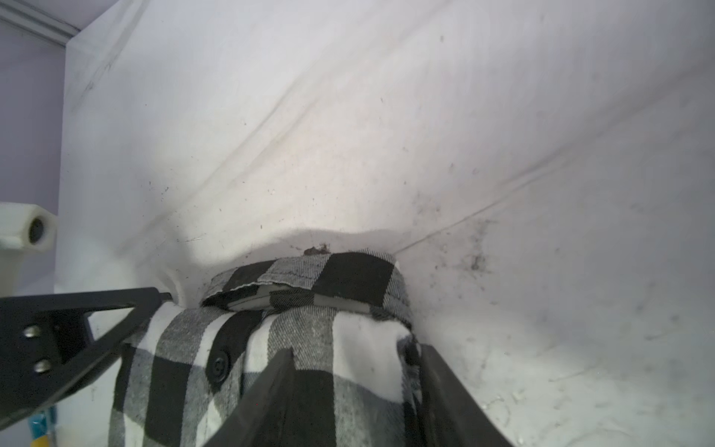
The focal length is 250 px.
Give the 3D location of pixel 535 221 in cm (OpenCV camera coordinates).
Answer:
(8.1, 0.2, 11.2)

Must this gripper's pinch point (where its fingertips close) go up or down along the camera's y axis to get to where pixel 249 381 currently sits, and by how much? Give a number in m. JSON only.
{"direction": "down", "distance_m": 0.023}

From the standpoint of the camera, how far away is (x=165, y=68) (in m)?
0.262

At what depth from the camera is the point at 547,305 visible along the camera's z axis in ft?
0.358

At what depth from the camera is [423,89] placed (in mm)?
137

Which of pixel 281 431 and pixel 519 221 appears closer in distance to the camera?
pixel 281 431

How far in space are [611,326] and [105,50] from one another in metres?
0.552

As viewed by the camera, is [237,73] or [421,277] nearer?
[421,277]

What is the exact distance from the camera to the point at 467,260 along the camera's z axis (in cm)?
12.4

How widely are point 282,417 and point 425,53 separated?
16.8cm

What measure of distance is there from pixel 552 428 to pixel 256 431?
0.402 ft

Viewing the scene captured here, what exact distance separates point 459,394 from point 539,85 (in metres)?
0.123

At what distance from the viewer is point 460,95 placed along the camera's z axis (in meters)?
0.128

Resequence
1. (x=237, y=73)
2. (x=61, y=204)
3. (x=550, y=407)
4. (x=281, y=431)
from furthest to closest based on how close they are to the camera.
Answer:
(x=61, y=204) → (x=237, y=73) → (x=550, y=407) → (x=281, y=431)

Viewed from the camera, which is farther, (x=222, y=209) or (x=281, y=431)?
(x=222, y=209)

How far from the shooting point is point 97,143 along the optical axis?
1.101 feet

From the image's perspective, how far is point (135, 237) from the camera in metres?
0.278

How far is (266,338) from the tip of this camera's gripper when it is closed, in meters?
0.047

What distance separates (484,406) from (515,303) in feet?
0.160

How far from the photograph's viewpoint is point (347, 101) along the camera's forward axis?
159 mm

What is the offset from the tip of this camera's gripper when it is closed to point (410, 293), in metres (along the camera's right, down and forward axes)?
(0.032, -0.012, 0.042)

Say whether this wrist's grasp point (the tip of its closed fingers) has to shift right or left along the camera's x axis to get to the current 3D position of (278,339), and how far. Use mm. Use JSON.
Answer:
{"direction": "left", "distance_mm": 33}

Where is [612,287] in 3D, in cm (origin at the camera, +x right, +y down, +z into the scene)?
(10.3, 2.6, 10.0)

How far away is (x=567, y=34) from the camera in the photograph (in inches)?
4.29

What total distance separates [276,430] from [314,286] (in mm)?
53

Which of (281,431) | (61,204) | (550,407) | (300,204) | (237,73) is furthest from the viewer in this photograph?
(61,204)

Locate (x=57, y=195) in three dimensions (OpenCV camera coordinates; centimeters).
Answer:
(-47.9, -3.3, 40.4)
